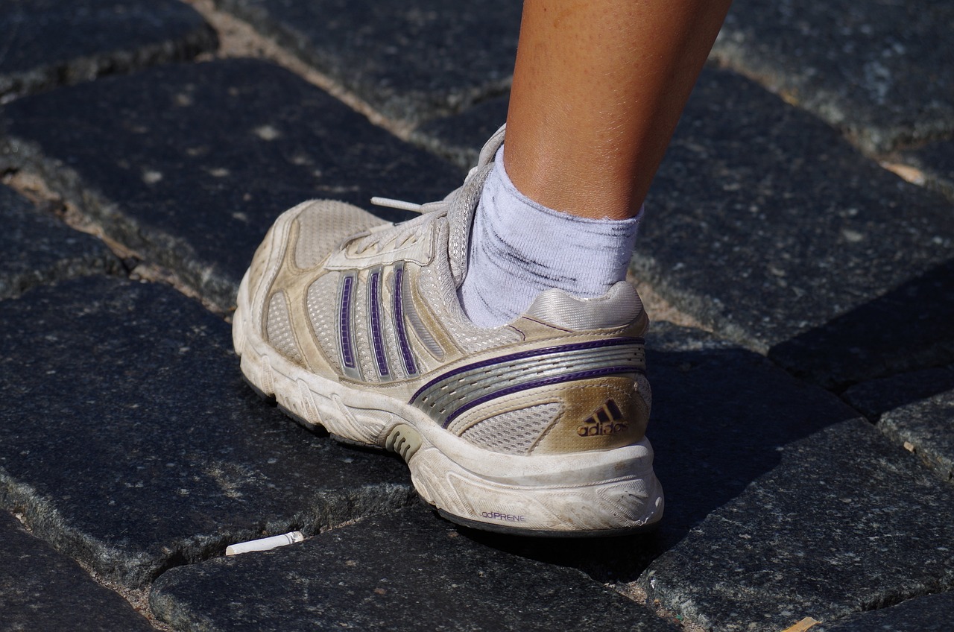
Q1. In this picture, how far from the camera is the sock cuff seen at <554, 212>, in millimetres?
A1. Roughly 840 mm from the viewpoint.

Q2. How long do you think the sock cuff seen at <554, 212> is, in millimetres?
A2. Around 80 mm long.

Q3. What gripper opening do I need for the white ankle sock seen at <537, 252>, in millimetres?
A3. The white ankle sock seen at <537, 252>: about 86 mm.

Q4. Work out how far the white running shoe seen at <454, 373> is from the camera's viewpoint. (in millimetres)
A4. Looks like 862 mm.

